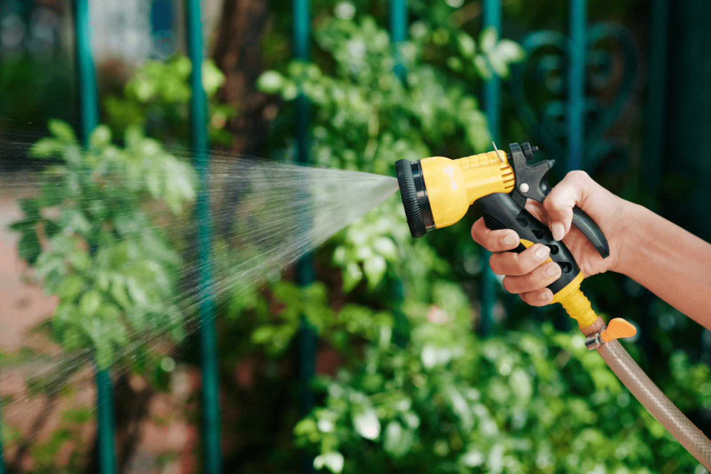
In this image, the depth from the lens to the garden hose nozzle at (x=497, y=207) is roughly 0.431 metres.
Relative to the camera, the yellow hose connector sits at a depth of 0.442 metres.
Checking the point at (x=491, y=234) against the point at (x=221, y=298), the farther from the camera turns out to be the point at (x=221, y=298).
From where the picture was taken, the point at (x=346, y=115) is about 0.544 metres away.
